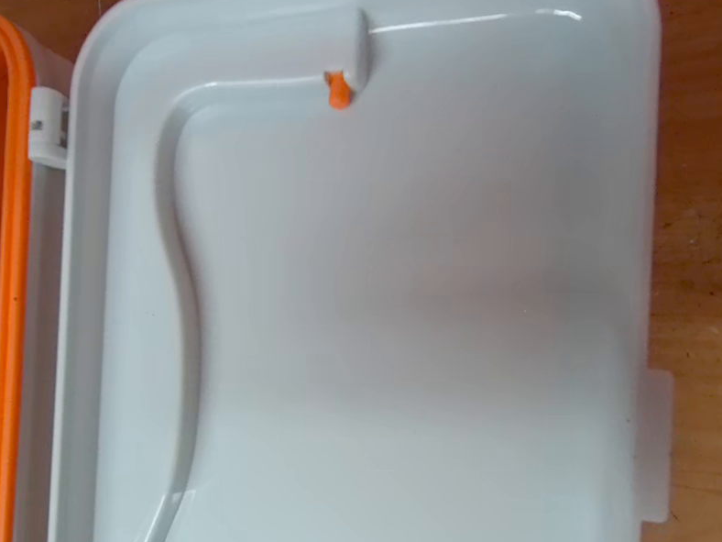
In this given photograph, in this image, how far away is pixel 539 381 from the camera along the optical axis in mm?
162

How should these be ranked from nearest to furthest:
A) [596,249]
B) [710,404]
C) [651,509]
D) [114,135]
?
[651,509] → [596,249] → [114,135] → [710,404]

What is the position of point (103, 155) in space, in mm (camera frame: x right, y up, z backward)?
(-83, 34, -196)

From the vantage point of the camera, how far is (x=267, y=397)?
184 mm

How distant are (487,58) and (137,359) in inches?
5.23

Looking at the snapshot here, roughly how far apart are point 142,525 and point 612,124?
6.70 inches

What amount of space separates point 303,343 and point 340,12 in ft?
0.30

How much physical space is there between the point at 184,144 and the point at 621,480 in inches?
6.11

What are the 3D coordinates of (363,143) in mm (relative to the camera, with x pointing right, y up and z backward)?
(0, 34, -185)

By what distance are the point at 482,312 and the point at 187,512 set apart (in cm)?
10.8

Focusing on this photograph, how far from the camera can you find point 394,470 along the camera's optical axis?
0.17 m

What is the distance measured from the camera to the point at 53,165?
7.60 inches

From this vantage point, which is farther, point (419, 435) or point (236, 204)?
point (236, 204)

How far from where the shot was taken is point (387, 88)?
7.27 inches

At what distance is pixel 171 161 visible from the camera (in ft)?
0.66

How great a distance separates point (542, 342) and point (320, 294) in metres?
0.06

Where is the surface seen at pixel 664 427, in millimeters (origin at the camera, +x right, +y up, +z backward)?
(66, -32, -137)

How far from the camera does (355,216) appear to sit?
18.3 cm

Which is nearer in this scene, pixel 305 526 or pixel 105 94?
pixel 305 526

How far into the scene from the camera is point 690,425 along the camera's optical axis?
222 mm

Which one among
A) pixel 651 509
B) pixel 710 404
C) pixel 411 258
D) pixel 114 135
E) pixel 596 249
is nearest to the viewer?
pixel 651 509

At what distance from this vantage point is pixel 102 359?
0.19 m
